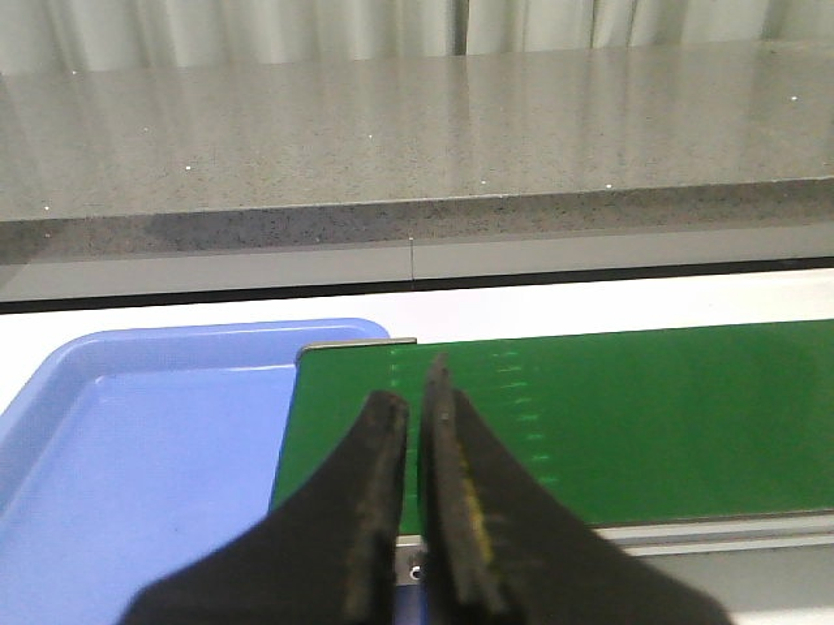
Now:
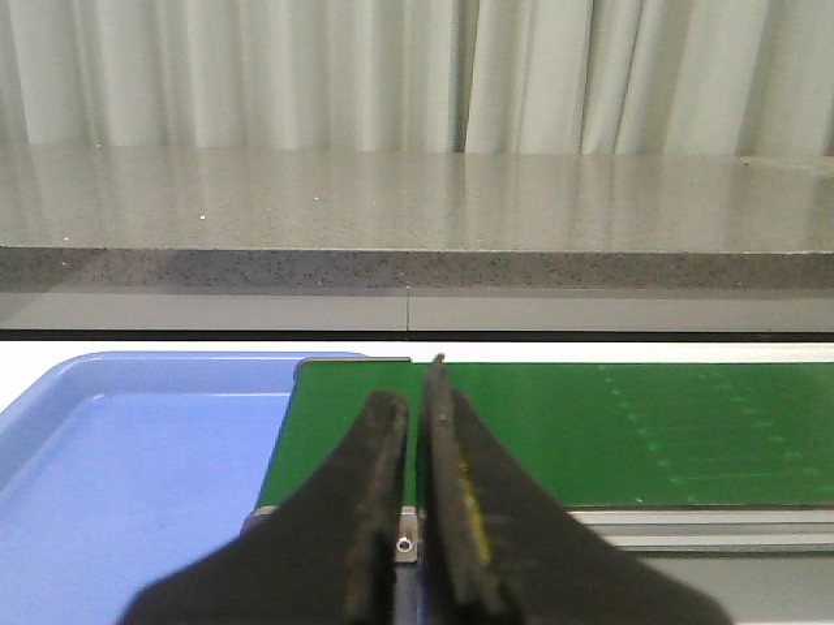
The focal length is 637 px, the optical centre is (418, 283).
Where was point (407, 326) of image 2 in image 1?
[412, 275]
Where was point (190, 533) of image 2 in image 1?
[204, 535]
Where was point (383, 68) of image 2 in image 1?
out of view
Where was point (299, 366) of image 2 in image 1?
[301, 352]
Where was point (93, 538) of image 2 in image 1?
[108, 547]
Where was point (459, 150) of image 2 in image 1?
[460, 51]
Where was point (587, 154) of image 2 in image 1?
[599, 48]
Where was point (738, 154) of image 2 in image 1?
[764, 36]
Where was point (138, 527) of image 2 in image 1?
[152, 532]
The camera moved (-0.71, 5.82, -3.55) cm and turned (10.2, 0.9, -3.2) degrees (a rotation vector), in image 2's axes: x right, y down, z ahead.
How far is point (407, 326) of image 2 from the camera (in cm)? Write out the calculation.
In image 1: (412, 275)
Lens distortion: small
Corrected for the turn = (412, 275) rotated by (-10.2, -0.9, 3.2) degrees = (399, 389)
Disparity in y = 389 − 326 = 63 px
Pixels from centre = 389 − 283 = 106 px
Depth = (focal length × move down − pixels from centre × move ahead) / disparity = (637 × 5.82 − 106 × (-3.55)) / 63 = (3707.34 − (-376.3)) / 63 = 4083.64 / 63 = 64.8 cm
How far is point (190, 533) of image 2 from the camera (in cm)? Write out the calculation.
In image 1: (204, 535)
Lens distortion: small
Corrected for the turn = (204, 535) rotated by (-10.2, -0.9, 3.2) degrees = (154, 665)
Disparity in y = 665 − 533 = 132 px
Pixels from centre = 665 − 283 = 382 px
Depth = (focal length × move down − pixels from centre × move ahead) / disparity = (637 × 5.82 − 382 × (-3.55)) / 132 = (3707.34 − (-1356.1)) / 132 = 5063.44 / 132 = 38.4 cm
